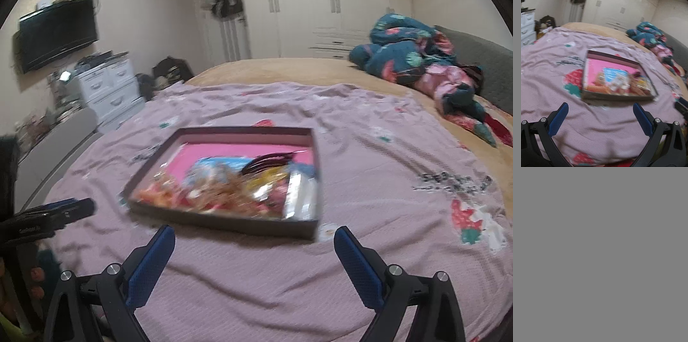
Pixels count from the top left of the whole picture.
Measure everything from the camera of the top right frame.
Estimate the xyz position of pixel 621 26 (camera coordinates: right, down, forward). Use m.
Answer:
(0.624, -1.935, 2.144)

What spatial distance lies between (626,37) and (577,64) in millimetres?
1219

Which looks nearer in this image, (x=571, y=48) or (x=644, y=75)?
(x=571, y=48)

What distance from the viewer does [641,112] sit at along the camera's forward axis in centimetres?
8.5

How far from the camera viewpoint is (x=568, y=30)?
54.2 cm

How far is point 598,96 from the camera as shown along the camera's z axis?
207 mm

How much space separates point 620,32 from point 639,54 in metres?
1.025

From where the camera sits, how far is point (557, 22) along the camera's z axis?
6.186ft

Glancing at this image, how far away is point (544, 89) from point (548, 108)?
64 millimetres

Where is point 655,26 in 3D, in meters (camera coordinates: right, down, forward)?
(1.820, -1.955, 1.764)

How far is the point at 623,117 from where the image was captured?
0.211 meters

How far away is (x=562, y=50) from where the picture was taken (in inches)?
12.49

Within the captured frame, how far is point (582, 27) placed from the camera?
859 mm

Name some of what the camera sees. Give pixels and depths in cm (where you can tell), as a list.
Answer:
- orange coil tie (596, 88)
- shallow dark box (617, 98): 22.4 cm

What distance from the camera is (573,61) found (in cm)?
29.5

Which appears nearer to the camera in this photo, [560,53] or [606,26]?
[560,53]

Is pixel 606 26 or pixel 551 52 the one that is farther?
pixel 606 26

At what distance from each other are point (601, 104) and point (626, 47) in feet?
1.903
